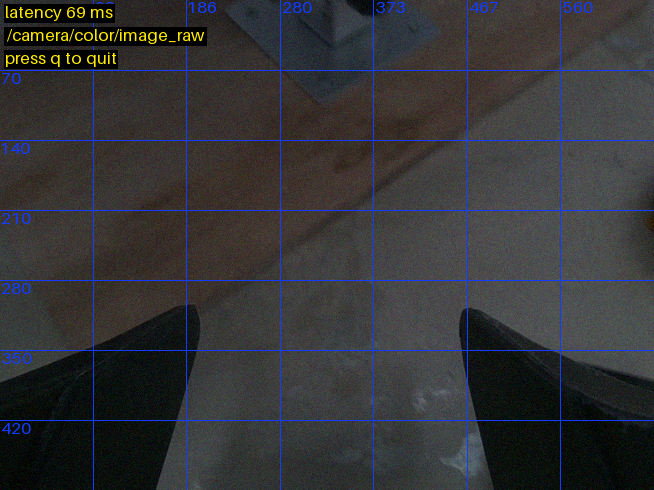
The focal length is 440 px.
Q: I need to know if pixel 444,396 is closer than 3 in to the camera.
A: nope
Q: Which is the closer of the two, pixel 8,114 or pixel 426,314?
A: pixel 426,314
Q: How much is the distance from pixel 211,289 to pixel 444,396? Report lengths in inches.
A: 4.7 in
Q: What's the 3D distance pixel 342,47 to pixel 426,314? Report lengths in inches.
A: 6.7 in
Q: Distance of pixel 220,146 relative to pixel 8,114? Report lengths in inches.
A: 4.8 in
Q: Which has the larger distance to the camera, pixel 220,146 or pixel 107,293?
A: pixel 220,146
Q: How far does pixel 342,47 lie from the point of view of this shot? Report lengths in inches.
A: 10.7 in
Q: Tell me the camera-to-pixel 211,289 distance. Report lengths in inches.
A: 8.2 in
